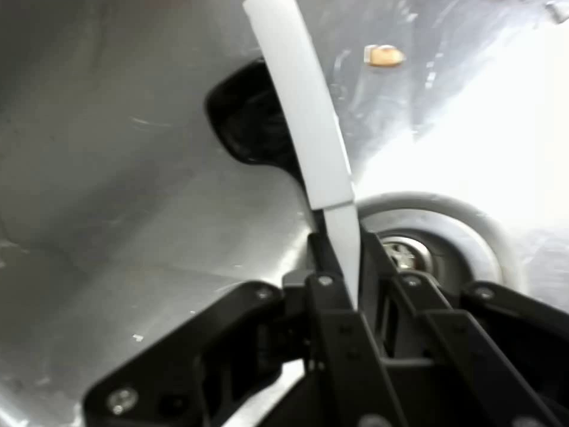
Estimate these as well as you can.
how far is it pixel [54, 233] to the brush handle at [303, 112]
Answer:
Approximately 18.9 cm
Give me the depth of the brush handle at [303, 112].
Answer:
Approximately 16.1 cm
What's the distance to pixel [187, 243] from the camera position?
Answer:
Approximately 26.1 cm
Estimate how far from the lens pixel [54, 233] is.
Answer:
Approximately 26.5 cm
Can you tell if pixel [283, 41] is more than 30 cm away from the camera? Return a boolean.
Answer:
False
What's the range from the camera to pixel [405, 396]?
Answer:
Approximately 8.7 cm
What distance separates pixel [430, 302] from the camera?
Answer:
Approximately 11.8 cm
